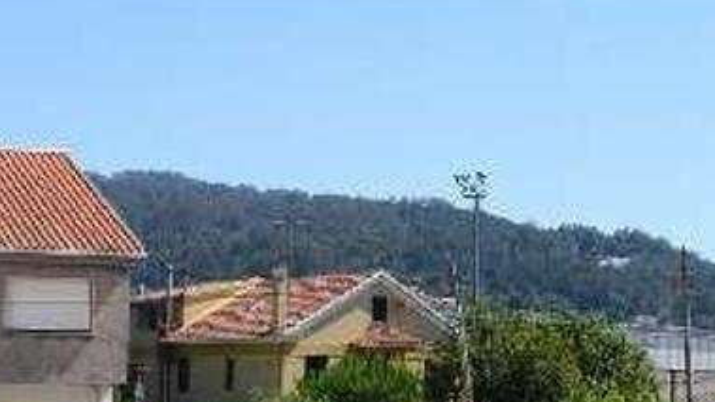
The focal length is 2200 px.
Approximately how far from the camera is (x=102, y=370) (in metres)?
59.6

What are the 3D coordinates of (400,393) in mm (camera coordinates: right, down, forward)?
(1489, 6598, 75590)

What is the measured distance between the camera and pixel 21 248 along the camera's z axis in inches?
2325

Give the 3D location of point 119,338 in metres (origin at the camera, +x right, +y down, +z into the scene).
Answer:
(-6.45, 3.74, 60.35)

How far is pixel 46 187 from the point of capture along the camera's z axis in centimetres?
6318

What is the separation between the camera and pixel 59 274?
2356 inches

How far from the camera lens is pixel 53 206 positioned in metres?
61.9

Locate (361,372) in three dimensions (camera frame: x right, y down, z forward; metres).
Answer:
(0.14, 5.97, 76.79)

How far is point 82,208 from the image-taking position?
62.2 metres

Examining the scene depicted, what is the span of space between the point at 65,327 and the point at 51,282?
1.27 m

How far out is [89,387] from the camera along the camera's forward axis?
59828 mm

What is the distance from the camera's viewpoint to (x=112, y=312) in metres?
60.2

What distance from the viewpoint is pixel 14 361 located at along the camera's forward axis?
2329 inches
